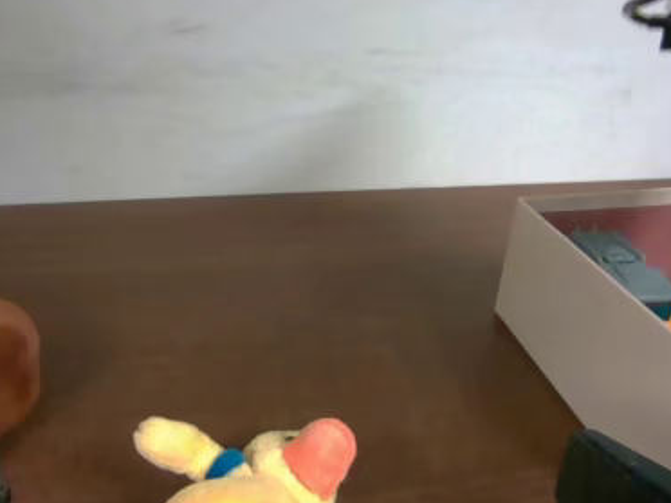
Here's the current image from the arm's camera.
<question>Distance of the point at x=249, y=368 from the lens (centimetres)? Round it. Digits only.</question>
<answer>37</answer>
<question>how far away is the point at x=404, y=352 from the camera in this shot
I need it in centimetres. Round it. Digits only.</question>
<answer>40</answer>
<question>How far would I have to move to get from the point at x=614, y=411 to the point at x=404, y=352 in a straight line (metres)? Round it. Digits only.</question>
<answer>0.13</answer>
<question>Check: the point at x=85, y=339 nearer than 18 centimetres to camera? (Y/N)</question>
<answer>N</answer>
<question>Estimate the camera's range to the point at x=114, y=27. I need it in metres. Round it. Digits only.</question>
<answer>0.51</answer>
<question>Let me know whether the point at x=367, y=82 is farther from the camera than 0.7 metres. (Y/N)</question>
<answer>N</answer>
